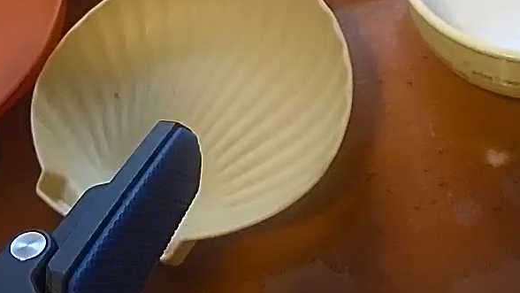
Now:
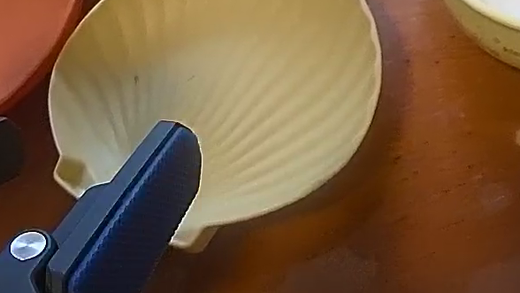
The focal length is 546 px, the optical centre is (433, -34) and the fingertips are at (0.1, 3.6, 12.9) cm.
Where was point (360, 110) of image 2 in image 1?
[333, 128]
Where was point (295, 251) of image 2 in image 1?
[274, 264]
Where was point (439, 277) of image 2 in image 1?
[414, 290]
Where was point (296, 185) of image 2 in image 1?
[272, 201]
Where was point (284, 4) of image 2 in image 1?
[262, 23]
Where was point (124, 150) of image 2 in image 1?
[109, 160]
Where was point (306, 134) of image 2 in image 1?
[283, 150]
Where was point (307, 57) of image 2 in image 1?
[285, 75]
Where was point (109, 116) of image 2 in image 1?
[91, 129]
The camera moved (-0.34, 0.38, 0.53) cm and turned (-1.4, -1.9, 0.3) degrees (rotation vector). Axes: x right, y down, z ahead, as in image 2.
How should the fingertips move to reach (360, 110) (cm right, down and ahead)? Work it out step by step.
Same point in image 1: (333, 128)
Lens distortion: small
Corrected for the turn = (333, 128) rotated by (1.4, 1.9, -0.3) degrees = (353, 113)
Parallax in x = 353 - 360 = -7 px, too small to triangulate
Estimated depth: about 18.6 cm
Right of the camera = (x - centre x) * depth / focal length = (360 - 433) * 18.6 / 546 = -2.5 cm
Down from the camera = (y - centre y) * depth / focal length = (110 - (-34)) * 18.6 / 546 = 4.9 cm
From the fingertips = (right, down, depth) - fingertips = (-2.5, 4.9, 18.6) - (0.1, 3.6, 12.9) = (-2.6, 1.3, 5.7) cm
Would closing now pinch that exact spot? no
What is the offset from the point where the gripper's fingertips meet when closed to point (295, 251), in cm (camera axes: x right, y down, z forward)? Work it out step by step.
Same point in image 1: (274, 264)
Lens distortion: too large to triangulate
Estimated depth: about 17.1 cm
Right of the camera: about -4.9 cm
Down from the camera: about 10.2 cm
From the fingertips = (right, down, depth) - fingertips = (-4.9, 10.2, 17.1) - (0.1, 3.6, 12.9) = (-5.0, 6.6, 4.2) cm
Would closing now pinch that exact spot? no
